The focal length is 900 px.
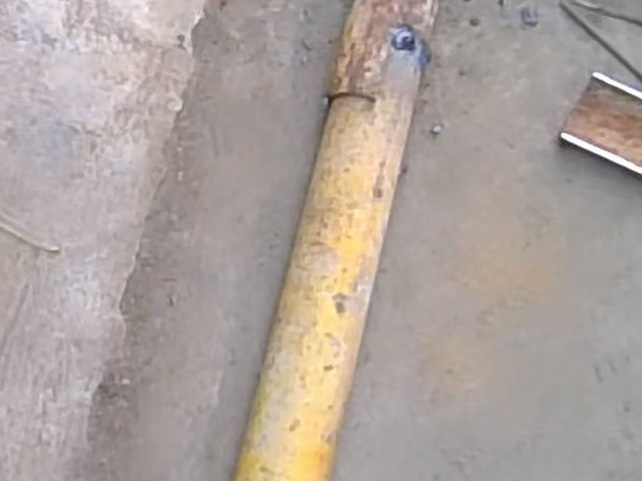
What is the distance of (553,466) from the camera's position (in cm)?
50.6

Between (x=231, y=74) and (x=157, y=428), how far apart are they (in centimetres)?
22.1

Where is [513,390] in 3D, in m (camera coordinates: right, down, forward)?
(0.111, 0.086, 0.517)

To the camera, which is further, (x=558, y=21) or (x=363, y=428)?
(x=558, y=21)

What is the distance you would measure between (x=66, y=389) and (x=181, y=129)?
168 mm

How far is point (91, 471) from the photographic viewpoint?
500 mm

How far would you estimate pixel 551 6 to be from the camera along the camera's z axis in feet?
1.950

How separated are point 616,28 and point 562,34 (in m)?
0.037

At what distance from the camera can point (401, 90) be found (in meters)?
0.529

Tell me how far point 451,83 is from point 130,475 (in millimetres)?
305

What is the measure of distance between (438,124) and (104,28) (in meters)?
0.215

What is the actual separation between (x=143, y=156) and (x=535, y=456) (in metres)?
0.286

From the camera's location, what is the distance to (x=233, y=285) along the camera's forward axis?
53.5 centimetres

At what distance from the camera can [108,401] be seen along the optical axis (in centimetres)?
50.9

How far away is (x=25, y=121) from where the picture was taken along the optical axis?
524 millimetres

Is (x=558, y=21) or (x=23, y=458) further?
(x=558, y=21)

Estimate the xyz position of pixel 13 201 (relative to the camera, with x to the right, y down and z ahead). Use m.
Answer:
(-0.171, -0.022, 0.513)

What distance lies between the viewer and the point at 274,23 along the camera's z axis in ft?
1.921

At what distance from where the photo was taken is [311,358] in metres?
0.477

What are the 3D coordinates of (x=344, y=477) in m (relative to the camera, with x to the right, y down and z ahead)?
(0.013, 0.132, 0.510)

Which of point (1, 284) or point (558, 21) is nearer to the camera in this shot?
point (1, 284)
